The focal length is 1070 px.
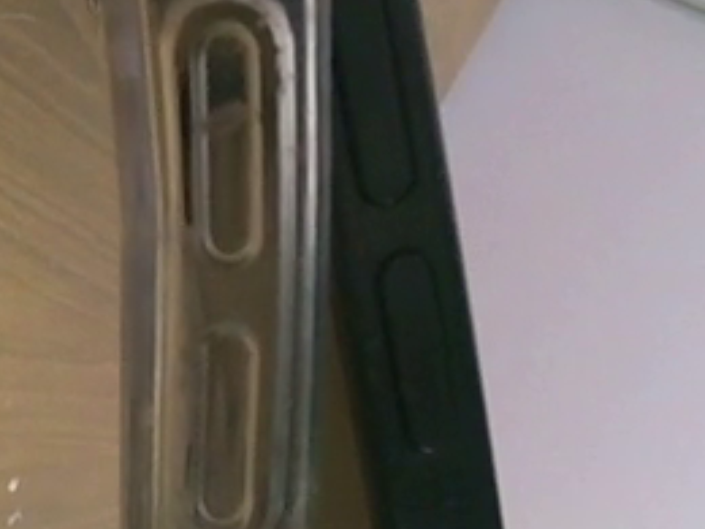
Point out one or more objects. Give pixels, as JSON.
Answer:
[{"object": "clear case", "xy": [207, 207]}]

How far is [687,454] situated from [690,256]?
0.134m

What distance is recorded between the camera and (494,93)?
79.6 centimetres

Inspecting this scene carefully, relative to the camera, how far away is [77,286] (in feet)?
1.128

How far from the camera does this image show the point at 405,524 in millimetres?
62

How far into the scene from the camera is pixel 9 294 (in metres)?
0.302

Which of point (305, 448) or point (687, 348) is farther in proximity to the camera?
point (687, 348)

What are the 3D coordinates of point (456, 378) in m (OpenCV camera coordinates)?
(0.006, 0.007, 0.064)

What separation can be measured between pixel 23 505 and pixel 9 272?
0.135 metres

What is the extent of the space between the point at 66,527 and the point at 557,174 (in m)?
0.460

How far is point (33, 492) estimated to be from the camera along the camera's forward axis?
15.51 inches

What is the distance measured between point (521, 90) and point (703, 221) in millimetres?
154

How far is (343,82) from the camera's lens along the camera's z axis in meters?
0.059

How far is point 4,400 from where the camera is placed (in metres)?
0.333

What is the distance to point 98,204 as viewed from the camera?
13.00 inches

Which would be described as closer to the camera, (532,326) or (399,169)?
(399,169)

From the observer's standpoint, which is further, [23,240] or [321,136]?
[23,240]

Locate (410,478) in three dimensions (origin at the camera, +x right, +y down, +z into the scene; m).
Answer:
(0.003, 0.013, 0.063)
